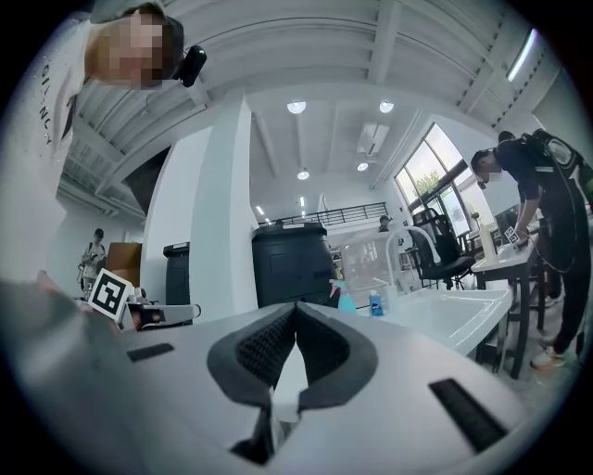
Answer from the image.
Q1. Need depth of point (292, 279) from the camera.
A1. 763 millimeters.

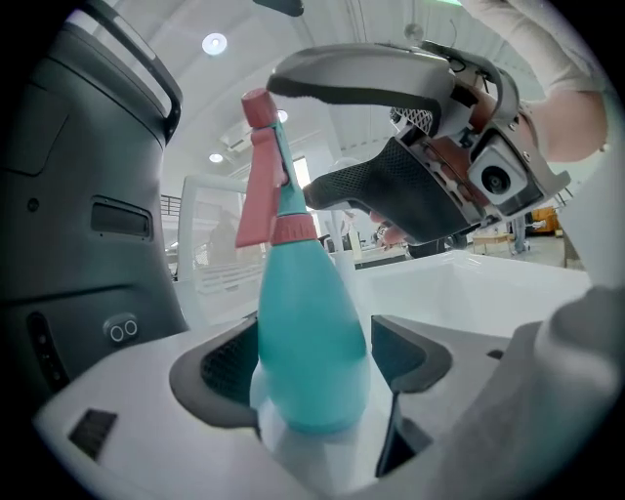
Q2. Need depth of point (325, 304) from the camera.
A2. 89 millimeters.

